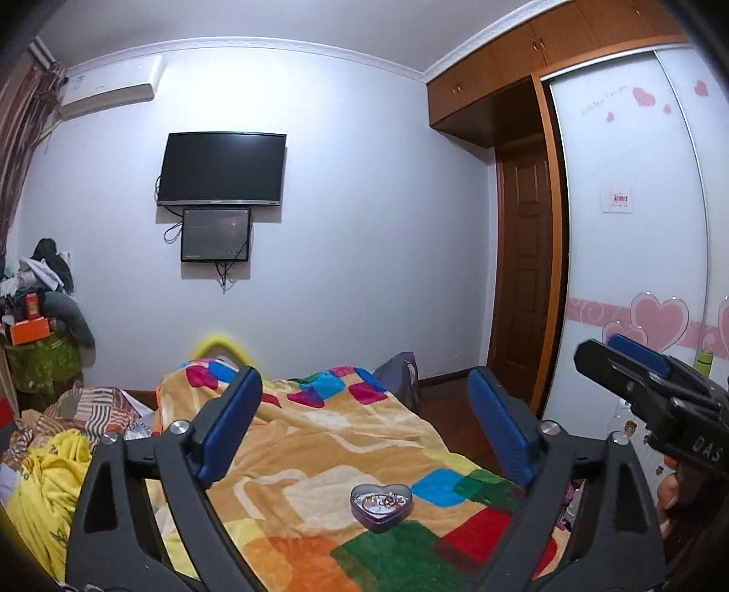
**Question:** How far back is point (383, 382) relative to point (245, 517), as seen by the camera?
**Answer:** About 1.38 m

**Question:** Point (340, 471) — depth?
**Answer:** About 0.46 m

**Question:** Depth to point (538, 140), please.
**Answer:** About 1.61 m

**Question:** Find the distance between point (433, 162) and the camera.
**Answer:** About 1.90 m

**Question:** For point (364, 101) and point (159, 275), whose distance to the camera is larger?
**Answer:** Point (364, 101)

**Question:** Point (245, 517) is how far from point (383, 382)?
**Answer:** About 1.43 m

